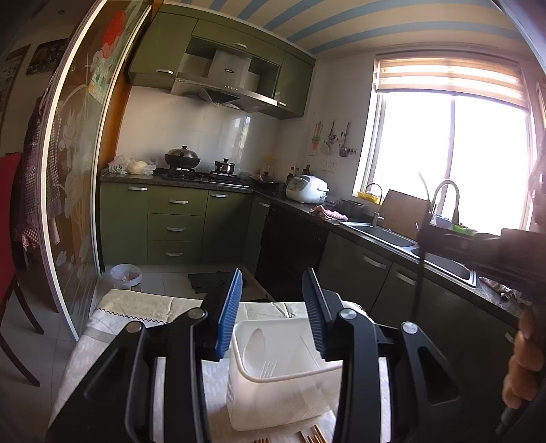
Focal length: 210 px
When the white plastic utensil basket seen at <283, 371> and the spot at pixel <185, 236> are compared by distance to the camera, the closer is the white plastic utensil basket seen at <283, 371>.
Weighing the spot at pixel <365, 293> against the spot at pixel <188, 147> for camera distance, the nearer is the spot at pixel <365, 293>.
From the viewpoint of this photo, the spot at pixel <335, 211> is 1.48 metres away.
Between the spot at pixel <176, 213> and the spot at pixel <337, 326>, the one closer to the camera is the spot at pixel <337, 326>.
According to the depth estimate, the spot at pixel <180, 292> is 1.44 metres from the camera.
